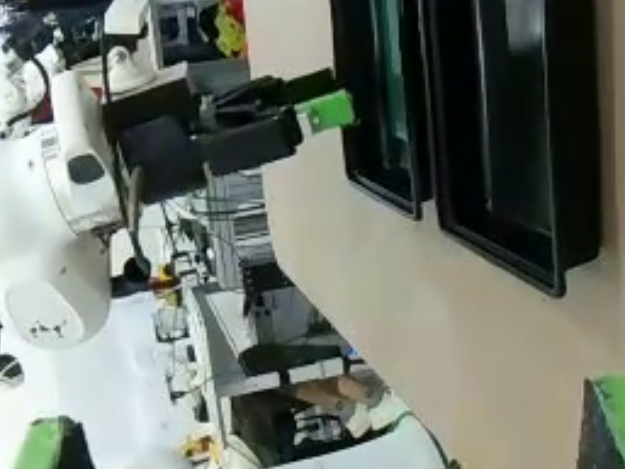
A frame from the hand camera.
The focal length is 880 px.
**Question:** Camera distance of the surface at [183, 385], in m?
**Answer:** That's 2.758 m.

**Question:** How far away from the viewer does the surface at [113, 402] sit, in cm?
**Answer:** Depth: 280.5 cm.

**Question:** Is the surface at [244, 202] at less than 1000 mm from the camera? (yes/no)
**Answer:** no

